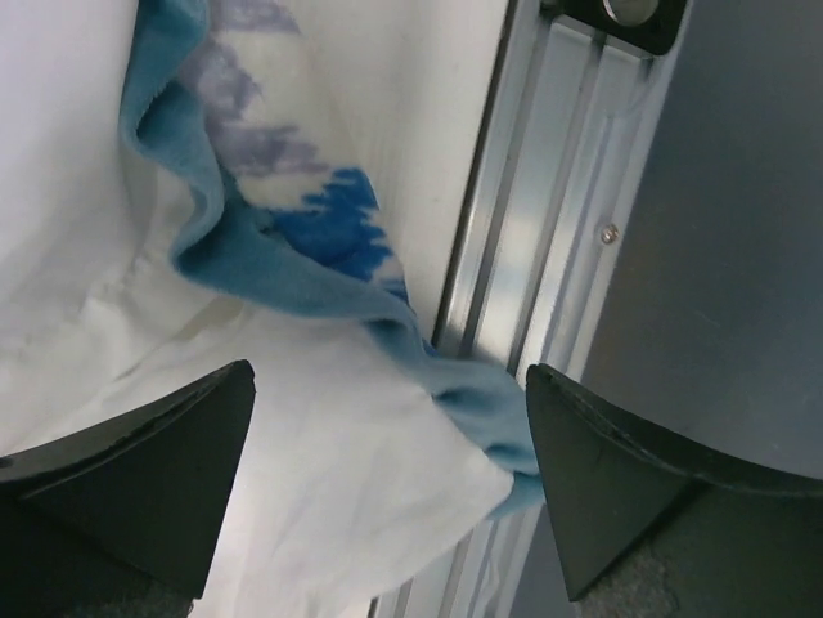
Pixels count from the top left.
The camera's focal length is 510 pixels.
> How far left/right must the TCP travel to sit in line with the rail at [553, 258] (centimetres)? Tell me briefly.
Looks like 7.4 cm right.
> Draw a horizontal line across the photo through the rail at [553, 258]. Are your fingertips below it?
Yes.
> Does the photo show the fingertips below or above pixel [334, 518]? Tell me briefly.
The fingertips appear above pixel [334, 518] in the photo.
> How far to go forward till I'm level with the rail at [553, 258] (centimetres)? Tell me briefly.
9.7 cm along the approach axis.
